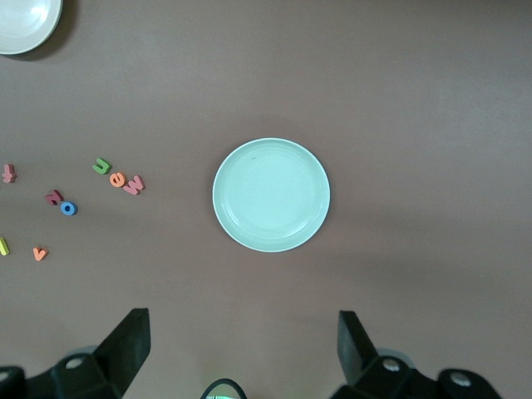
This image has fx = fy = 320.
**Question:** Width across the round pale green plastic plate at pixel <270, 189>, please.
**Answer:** 19.7 centimeters.

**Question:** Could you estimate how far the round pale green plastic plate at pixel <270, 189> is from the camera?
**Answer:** 56.2 centimeters.

